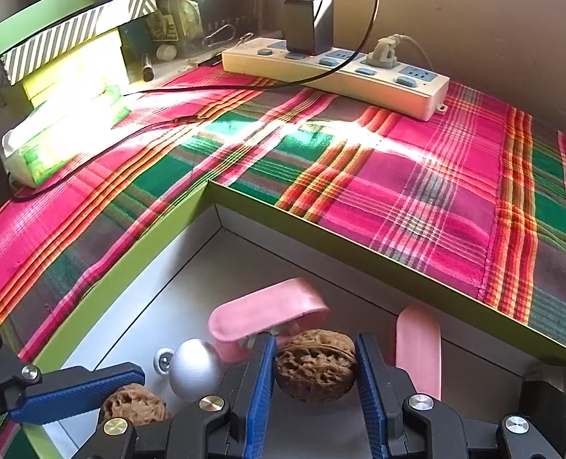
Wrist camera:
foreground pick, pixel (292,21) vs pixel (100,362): Pixel (100,362)
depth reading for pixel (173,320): 14.6 cm
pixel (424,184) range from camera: 19.4 cm
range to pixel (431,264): 15.7 cm
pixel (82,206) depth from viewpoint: 21.6 cm
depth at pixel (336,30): 43.7 cm
